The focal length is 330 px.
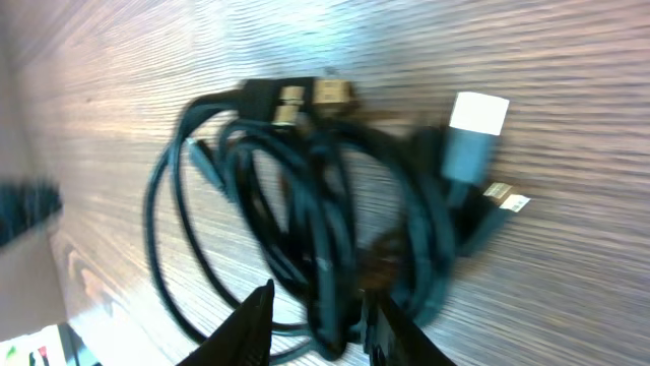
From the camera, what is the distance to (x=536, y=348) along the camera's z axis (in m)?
0.119

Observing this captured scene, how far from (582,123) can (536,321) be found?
7.1 centimetres

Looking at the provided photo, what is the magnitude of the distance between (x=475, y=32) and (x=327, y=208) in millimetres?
80

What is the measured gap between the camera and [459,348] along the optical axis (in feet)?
0.455

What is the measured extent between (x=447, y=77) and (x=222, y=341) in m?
0.112

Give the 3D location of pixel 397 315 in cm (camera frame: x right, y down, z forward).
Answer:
(1.7, 3.0, 7.4)

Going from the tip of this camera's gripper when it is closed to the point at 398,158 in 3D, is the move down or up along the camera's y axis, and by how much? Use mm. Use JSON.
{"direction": "up", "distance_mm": 43}

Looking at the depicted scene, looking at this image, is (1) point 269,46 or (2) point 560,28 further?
(1) point 269,46

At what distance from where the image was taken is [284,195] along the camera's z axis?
0.185m

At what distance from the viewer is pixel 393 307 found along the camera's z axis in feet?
0.257

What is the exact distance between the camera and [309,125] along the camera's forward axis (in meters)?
0.127

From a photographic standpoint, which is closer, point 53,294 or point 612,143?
point 612,143

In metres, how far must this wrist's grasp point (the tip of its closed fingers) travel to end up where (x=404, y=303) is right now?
0.042

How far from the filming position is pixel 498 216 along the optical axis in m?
0.110

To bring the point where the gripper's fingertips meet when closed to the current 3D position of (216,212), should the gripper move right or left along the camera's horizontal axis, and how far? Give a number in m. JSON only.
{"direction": "left", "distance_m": 0.076}

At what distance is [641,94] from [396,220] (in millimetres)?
88

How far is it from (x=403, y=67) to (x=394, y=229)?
0.225ft

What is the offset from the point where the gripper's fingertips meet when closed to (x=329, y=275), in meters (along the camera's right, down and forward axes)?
(0.003, -0.002, 0.024)

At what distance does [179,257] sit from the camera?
29.3 cm

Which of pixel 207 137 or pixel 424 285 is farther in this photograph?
pixel 207 137

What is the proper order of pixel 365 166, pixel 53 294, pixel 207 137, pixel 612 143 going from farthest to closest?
pixel 53 294
pixel 207 137
pixel 365 166
pixel 612 143

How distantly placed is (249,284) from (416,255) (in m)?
0.150

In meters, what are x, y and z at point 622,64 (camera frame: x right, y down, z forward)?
(0.084, -0.033, 0.091)

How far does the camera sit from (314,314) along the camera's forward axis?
5.06 inches

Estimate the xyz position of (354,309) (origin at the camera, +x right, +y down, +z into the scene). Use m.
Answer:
(0.013, 0.049, 0.127)

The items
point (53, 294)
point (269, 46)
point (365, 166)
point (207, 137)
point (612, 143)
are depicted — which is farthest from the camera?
point (53, 294)

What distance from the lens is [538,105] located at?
10.5 centimetres
